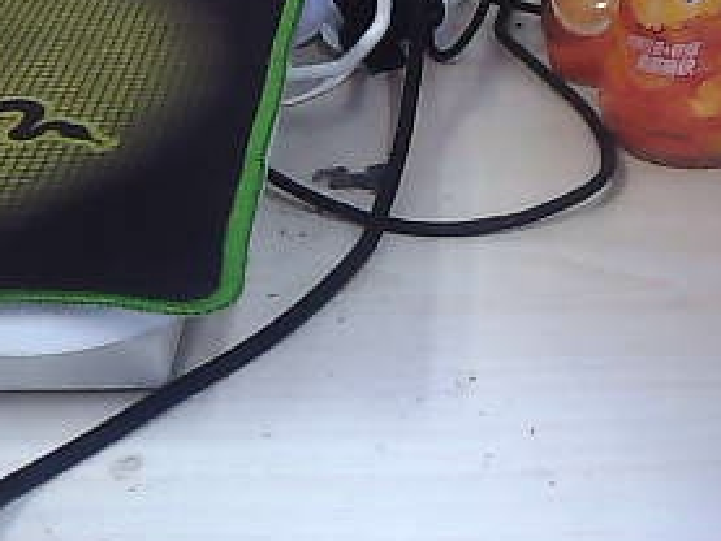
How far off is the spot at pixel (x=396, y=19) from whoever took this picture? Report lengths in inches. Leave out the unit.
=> 20.1
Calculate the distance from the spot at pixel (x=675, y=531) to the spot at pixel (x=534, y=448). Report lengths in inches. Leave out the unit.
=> 1.8
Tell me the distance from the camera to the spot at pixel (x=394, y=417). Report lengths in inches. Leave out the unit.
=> 13.3
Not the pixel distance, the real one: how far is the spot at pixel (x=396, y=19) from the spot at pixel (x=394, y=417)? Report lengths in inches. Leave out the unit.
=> 9.0
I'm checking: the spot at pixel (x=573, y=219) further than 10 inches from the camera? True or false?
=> true
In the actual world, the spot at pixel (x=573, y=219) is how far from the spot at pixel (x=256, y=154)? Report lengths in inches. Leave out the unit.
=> 5.6
